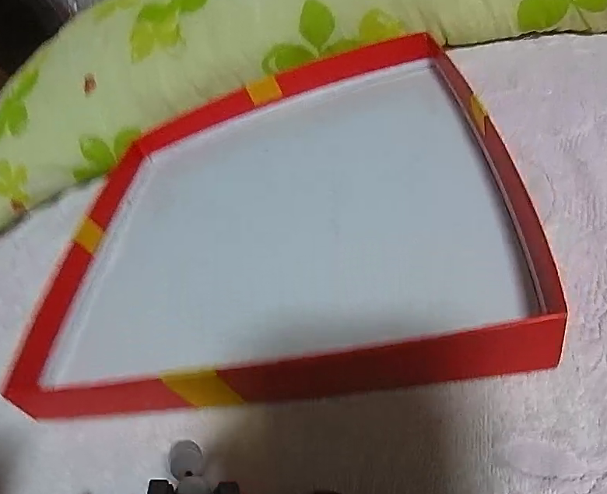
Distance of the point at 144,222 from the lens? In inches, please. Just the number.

13

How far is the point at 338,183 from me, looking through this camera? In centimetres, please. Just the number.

27

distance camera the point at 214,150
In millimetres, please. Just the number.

368

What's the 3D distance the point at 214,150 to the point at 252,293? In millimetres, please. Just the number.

172

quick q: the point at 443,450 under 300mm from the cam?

yes

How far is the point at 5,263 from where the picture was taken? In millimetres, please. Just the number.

426

